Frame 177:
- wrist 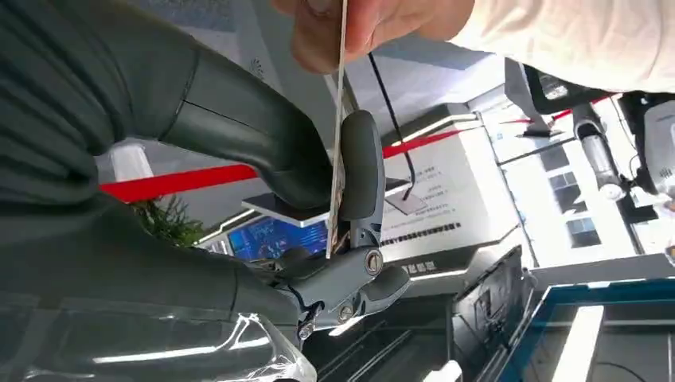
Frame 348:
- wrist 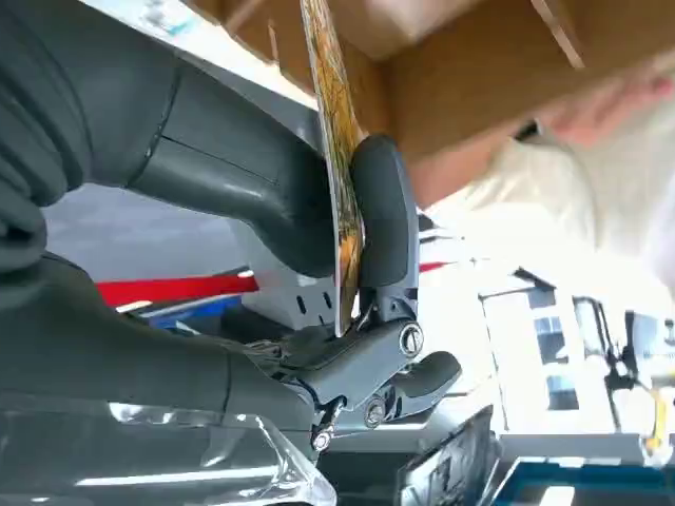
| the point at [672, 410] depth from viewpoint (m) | 1.58 |
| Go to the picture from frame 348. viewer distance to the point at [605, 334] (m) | 1.73 |
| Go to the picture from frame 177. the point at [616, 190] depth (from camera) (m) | 1.50 |
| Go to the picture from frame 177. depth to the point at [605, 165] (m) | 1.49 |
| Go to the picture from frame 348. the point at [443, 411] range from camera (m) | 5.19 |
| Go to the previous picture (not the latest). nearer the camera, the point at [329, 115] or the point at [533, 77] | point at [533, 77] |
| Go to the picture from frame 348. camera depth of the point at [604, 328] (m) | 1.73 |
